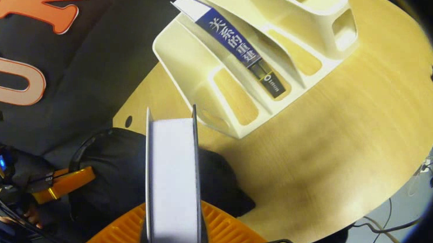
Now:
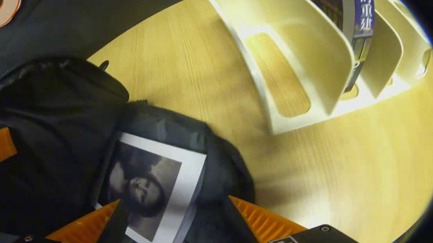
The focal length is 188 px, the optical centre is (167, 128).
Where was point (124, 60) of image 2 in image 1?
[142, 112]
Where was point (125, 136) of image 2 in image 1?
hidden
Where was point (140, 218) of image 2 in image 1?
hidden
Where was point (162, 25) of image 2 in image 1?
[159, 79]
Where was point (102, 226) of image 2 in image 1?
on the gripper
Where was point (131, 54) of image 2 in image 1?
[145, 107]
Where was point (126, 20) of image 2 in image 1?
[131, 80]
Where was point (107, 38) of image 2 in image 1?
[123, 97]
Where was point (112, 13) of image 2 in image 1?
[119, 78]
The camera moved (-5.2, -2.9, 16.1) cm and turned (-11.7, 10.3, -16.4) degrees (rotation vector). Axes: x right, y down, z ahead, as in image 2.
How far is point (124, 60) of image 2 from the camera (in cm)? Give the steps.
In image 1: (142, 112)
Lens distortion: too large to triangulate
Estimated depth ≈ 48.1 cm
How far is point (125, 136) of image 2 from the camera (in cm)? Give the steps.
In image 1: hidden, so can't triangulate
Estimated depth ≈ 29.8 cm
